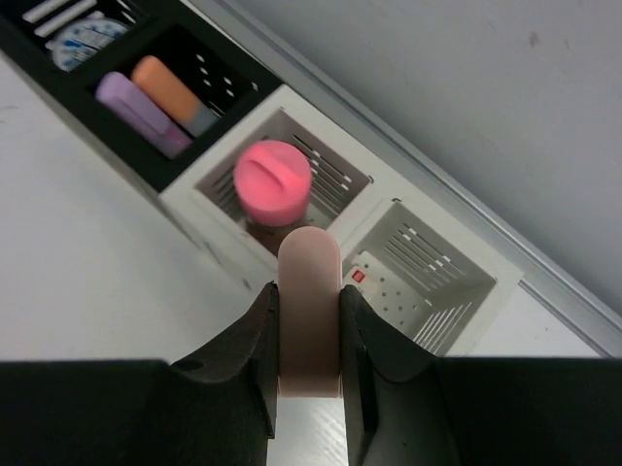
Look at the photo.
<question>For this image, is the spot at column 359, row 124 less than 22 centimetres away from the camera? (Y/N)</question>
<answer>N</answer>
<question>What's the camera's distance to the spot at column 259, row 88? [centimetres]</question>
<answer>24.3</answer>
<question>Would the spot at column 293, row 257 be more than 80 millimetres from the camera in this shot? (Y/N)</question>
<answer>Y</answer>
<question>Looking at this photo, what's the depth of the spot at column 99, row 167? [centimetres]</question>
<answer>35.6</answer>
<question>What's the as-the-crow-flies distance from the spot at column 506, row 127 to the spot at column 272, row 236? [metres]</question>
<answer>0.240</answer>
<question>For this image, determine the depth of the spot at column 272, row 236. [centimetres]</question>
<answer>24.3</answer>
